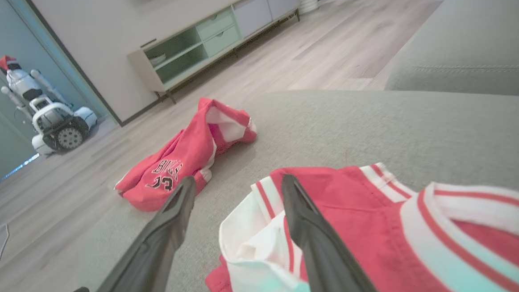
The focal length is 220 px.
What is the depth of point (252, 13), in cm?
223.5
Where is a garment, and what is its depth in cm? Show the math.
Position in the image: (220, 127)
Endpoints: (139, 209), (236, 110)
Span in pixels = √((236 − 139)² + (209 − 110)²) = 139 px
Physical span ≈ 18.8 cm
Depth = focal length × physical span ÷ span in pixels = 220 × 18.8 ÷ 139 = 29.8 cm
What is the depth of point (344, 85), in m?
1.095
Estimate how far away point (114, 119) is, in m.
2.063
